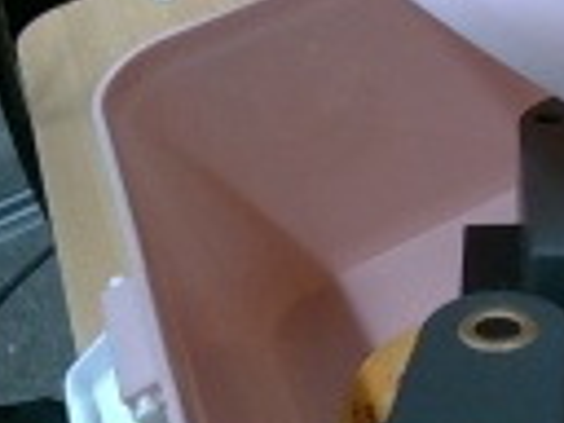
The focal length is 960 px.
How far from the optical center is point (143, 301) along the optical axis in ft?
0.786

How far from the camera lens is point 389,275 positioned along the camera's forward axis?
1.203 ft

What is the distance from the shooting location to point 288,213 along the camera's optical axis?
1.149 ft

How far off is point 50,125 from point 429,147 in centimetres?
23.1

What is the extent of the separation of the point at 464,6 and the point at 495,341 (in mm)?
29

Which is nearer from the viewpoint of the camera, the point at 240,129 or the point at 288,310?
the point at 240,129

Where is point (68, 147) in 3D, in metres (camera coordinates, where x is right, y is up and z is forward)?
(-0.098, 0.032, 0.494)

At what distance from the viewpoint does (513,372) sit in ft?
0.212

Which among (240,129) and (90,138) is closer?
(240,129)

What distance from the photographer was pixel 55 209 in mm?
467

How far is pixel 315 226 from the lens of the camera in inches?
14.09

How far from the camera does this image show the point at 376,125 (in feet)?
1.108

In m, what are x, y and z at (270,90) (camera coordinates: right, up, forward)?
(-0.003, 0.039, 0.318)

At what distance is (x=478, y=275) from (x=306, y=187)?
25.6 centimetres

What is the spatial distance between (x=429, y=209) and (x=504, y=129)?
0.042 metres

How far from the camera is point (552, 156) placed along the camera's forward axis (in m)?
0.092

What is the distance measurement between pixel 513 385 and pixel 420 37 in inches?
10.56

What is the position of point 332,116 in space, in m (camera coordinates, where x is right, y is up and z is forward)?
(0.018, 0.032, 0.330)

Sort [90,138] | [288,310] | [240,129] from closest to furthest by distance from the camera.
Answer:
[240,129] < [288,310] < [90,138]

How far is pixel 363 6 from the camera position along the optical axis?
0.308m

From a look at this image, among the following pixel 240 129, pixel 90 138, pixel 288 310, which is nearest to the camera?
pixel 240 129

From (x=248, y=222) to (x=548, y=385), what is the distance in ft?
0.931
